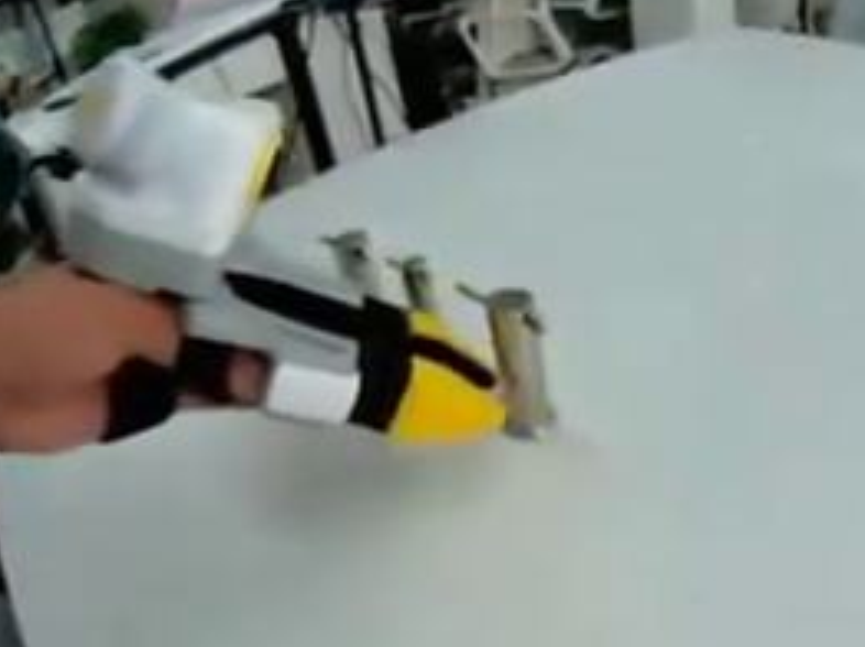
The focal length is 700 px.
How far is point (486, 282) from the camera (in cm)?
42.5
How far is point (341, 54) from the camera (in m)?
1.958
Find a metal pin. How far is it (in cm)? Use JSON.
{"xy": [513, 318], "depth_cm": 27.8}
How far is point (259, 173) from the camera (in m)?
0.224
